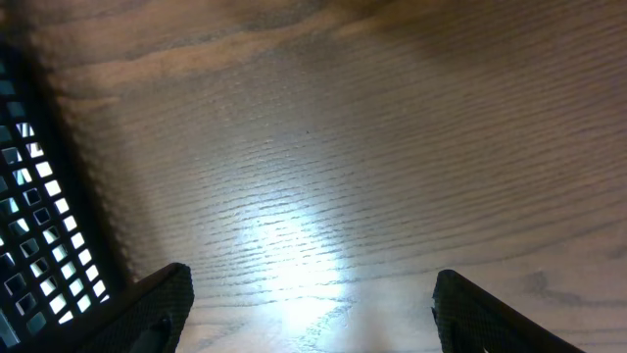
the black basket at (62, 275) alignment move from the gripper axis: left: 5.8 inches; down: 2.3 inches
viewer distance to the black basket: 7.3 inches
